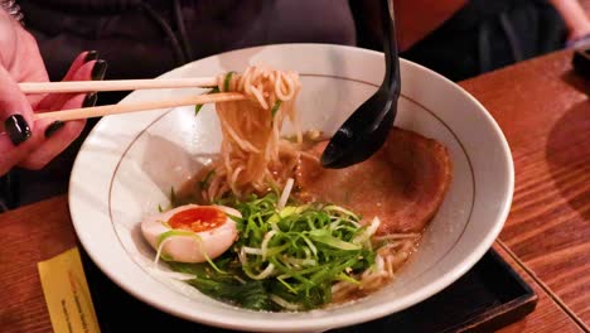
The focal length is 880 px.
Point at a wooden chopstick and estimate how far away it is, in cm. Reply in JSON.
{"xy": [139, 107], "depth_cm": 49.5}
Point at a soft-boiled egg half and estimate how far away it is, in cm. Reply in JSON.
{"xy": [192, 232], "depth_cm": 48.5}
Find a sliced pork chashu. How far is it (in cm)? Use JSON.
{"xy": [385, 182], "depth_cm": 54.7}
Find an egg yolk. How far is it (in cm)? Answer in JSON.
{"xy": [198, 218], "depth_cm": 49.7}
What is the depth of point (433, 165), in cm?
51.8
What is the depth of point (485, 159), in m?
0.49
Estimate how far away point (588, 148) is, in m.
0.58
